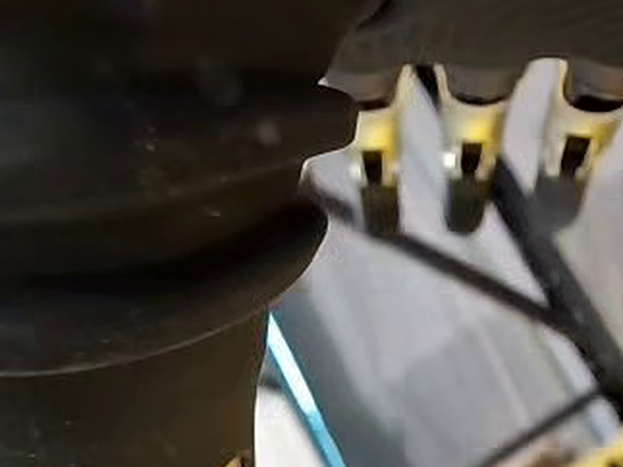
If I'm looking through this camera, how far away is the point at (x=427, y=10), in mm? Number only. 83
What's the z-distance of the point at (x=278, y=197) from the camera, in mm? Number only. 68
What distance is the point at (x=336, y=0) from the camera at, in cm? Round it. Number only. 6
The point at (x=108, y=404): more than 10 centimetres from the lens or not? nope
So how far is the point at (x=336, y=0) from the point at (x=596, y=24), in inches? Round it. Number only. 2
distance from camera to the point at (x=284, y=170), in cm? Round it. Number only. 7
